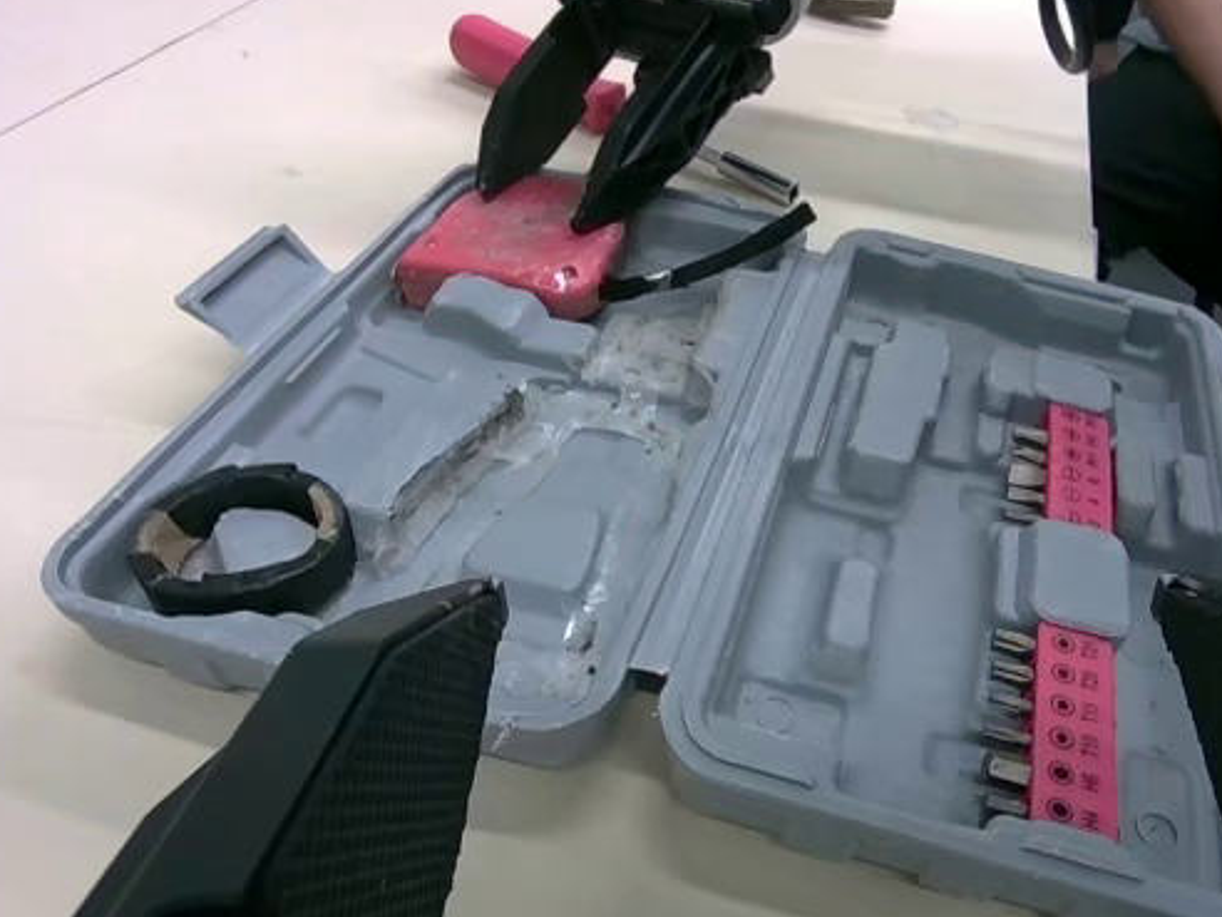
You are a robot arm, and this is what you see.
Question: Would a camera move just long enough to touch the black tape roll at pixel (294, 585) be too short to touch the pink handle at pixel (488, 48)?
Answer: Yes.

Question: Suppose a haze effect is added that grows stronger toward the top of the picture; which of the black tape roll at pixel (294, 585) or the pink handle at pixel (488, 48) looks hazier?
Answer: The pink handle.

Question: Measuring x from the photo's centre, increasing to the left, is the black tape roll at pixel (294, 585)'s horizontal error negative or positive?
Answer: Positive.

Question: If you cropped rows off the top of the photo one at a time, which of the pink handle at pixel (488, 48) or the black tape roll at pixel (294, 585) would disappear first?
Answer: The pink handle.

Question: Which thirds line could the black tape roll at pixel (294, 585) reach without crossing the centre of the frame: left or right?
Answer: Left.

